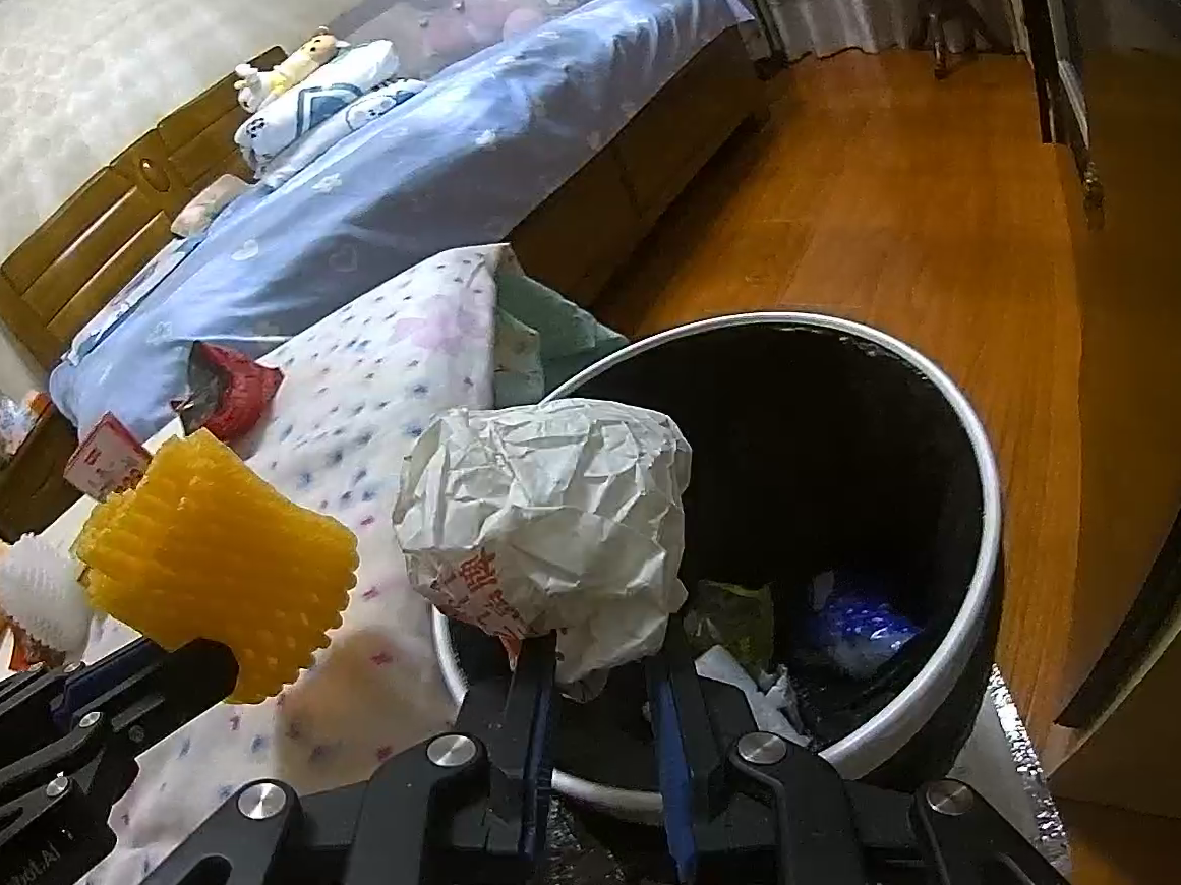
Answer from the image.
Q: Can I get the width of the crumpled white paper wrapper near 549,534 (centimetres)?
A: 4.8
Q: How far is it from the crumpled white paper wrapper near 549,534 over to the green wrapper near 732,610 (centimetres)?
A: 26.9
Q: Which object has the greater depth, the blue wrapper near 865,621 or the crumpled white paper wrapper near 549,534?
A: blue wrapper
